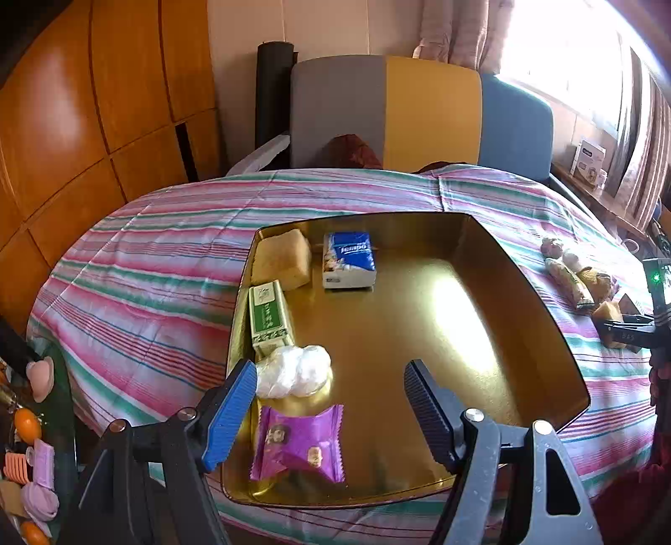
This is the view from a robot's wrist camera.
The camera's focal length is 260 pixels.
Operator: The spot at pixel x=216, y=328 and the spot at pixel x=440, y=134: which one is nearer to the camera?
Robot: the spot at pixel x=216, y=328
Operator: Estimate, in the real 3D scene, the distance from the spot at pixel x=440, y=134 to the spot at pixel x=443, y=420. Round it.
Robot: 101 cm
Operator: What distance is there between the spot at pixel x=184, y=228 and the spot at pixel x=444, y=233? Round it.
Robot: 43 cm
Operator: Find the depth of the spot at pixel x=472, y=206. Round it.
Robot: 42 cm
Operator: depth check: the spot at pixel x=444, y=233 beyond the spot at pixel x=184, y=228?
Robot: nope
